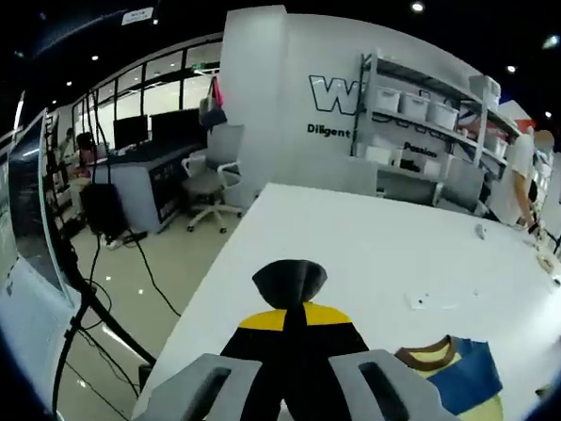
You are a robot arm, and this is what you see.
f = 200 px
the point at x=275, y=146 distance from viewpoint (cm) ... 231.7
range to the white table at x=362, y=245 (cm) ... 52.3
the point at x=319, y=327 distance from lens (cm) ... 7.6
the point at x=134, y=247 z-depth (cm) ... 153.5
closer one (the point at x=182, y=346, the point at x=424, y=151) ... point at x=182, y=346
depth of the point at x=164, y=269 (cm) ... 136.3
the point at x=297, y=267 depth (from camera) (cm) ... 12.8
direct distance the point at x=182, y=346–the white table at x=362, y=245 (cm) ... 50.1
